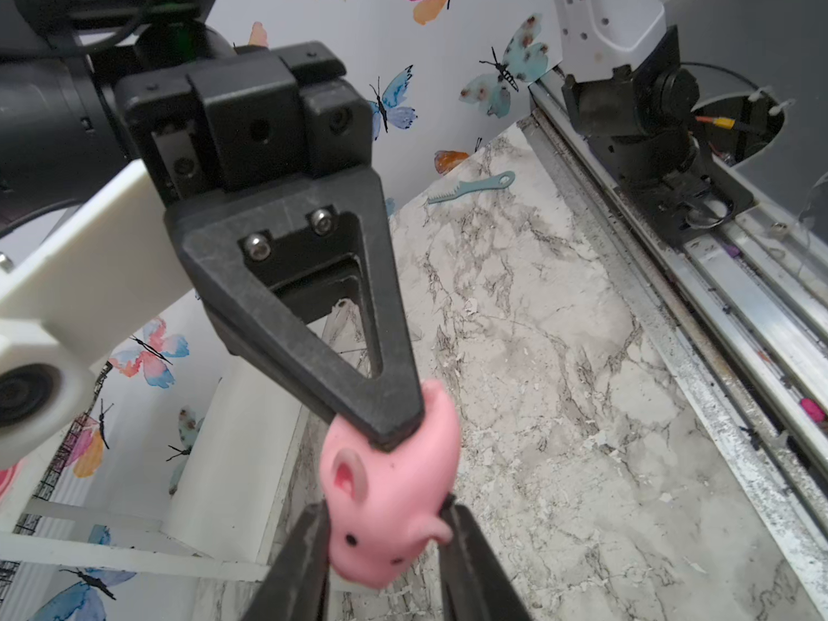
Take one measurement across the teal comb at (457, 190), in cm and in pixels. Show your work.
Real size ≈ 15.9 cm
Edge pixels: (427, 198), (514, 177)
Size in pixels = √((514 - 427)² + (198 - 177)²) = 89 px
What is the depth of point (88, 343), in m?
0.119
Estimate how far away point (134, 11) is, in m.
0.140
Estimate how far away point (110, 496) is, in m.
0.554
